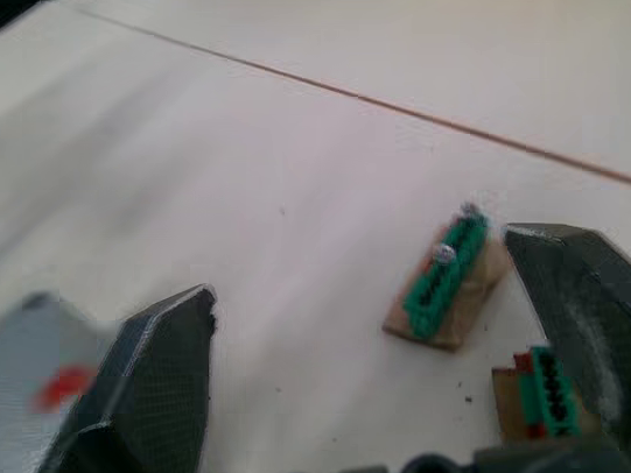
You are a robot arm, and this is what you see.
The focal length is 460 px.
Depth-wise, of the spot at (383,444) and the spot at (239,268), the nearer is the spot at (383,444).
Looking through the camera, the spot at (351,410) is about 0.122 meters away.
The depth of the spot at (337,298) is 0.145 meters.
Seen from the camera, the spot at (562,348) lies at a depth of 0.081 meters.
The direct distance between the spot at (239,268) and the spot at (383,444) works out to 0.075 meters.
